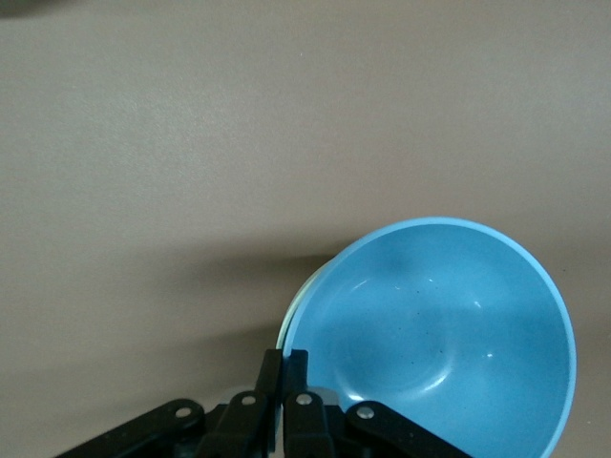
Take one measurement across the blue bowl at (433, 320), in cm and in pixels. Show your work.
Real size: about 11.9 cm
Opposite edges: (311, 280), (574, 376)
Apparent size = sqrt((574 - 311)^2 + (376 - 280)^2) = 280 px
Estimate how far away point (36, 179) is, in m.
0.212
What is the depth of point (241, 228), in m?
0.237
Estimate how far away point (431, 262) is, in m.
0.181
